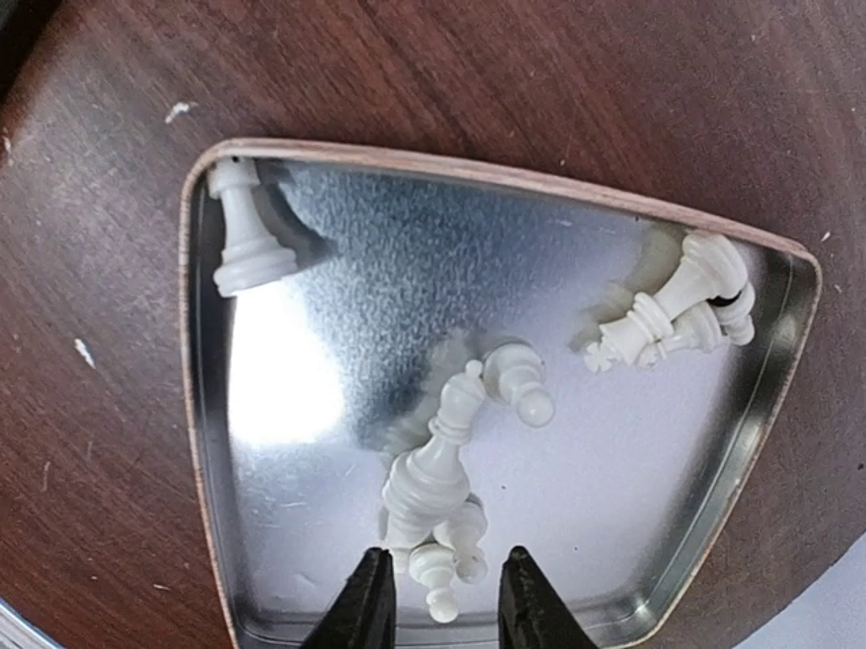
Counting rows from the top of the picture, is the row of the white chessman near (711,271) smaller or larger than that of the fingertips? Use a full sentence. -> The row number is smaller for the white chessman near (711,271).
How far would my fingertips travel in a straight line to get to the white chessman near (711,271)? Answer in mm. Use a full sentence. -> The white chessman near (711,271) sits 94 millimetres from the gripper's fingertips.
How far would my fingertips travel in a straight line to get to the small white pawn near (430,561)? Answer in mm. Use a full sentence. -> The small white pawn near (430,561) sits 38 millimetres from the gripper's fingertips.
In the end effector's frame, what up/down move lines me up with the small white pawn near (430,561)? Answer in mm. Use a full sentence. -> The up/down move of the end effector in its own frame that lines it up with the small white pawn near (430,561) is 30 millimetres down.
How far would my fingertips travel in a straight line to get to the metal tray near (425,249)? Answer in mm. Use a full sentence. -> The metal tray near (425,249) sits 71 millimetres from the gripper's fingertips.
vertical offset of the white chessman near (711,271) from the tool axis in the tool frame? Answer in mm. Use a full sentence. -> In the end effector's frame, the vertical correction needed to align with the white chessman near (711,271) is 58 millimetres up.
